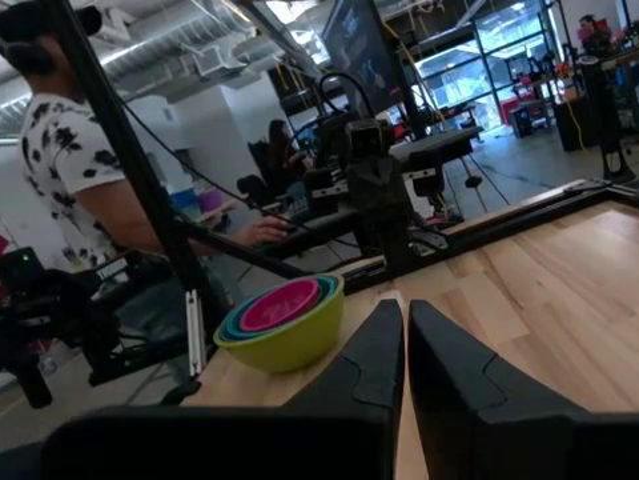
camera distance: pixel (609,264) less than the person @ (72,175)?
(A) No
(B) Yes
B
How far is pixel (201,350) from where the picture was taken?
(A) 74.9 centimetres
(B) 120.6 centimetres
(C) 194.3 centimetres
A
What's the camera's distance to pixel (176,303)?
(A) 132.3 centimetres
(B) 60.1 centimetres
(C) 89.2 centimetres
C
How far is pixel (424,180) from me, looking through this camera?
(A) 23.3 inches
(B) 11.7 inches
A
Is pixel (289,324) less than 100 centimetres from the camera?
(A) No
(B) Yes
B
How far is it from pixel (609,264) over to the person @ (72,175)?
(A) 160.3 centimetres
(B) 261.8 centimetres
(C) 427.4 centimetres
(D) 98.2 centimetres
D
